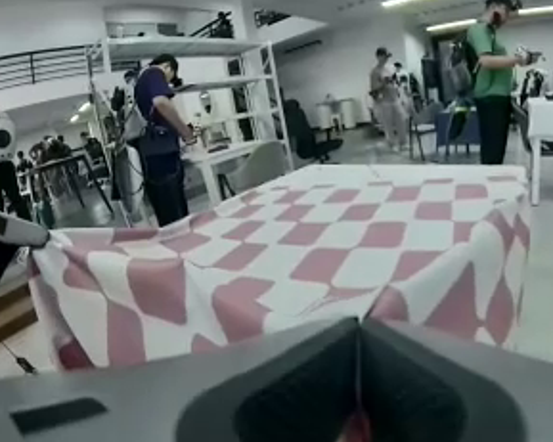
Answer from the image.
Based on this photo, what's the distance between point 178,169 and point 278,106 in cm?
=> About 203 centimeters apart.
Based on this photo, what's the distance between point 253,176 and point 314,73 in cm?
=> About 479 centimeters apart.
Based on this photo, what's the distance between point 544,196 and point 552,209 in cm?
=> About 27 centimeters apart.
